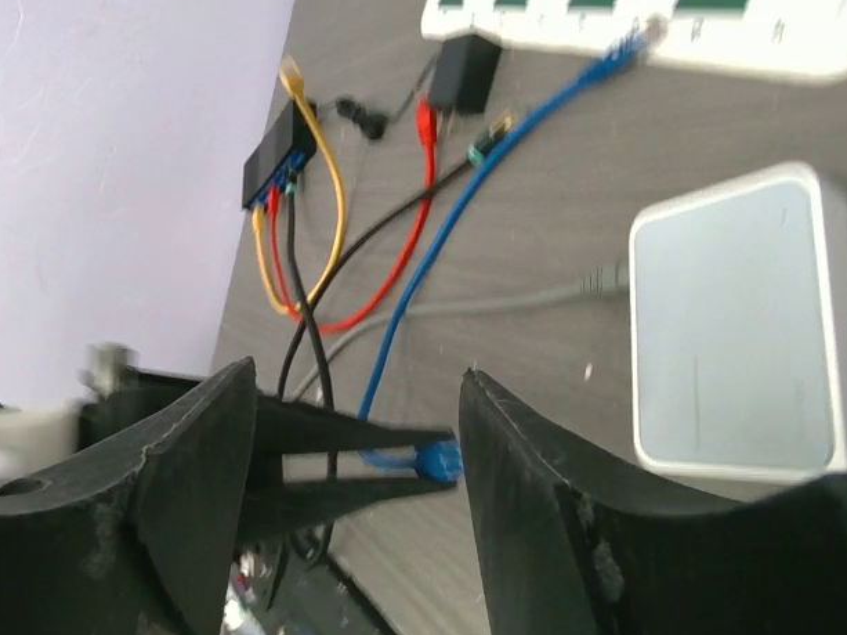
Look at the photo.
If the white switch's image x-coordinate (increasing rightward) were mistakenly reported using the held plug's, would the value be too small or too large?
Too small.
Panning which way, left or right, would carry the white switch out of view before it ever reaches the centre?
Left.
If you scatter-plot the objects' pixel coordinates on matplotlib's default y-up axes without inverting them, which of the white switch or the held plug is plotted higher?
The held plug.
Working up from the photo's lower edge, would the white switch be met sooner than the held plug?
No.
